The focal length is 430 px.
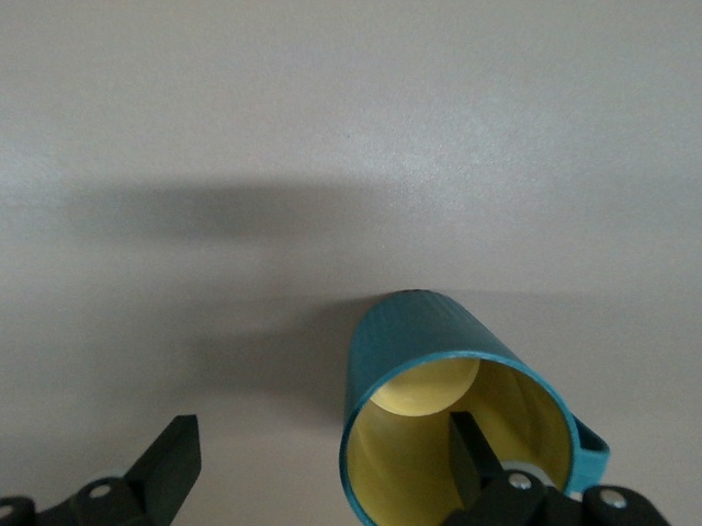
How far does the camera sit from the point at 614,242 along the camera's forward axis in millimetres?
222

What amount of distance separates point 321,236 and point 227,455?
13.8 cm

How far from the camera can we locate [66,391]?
9.18 inches

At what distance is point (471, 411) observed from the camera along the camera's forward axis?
0.215 m

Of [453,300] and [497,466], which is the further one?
[453,300]

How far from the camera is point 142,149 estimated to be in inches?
8.28

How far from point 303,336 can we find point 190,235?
0.080m

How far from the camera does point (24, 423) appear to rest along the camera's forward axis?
0.775ft

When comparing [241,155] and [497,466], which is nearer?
[497,466]

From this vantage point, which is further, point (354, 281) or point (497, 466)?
point (354, 281)

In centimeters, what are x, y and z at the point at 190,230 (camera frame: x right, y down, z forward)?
(-8.4, -1.8, 21.8)

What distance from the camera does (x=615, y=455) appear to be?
246 millimetres

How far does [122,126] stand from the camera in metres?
0.208

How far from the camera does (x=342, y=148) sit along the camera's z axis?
212 millimetres

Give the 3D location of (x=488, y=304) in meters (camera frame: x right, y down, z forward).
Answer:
(0.072, 0.021, 0.228)

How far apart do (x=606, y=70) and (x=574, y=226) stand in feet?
0.253

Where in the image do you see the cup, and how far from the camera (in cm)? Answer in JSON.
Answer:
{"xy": [411, 460], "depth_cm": 19.5}

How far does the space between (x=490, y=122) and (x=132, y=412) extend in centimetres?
24.8
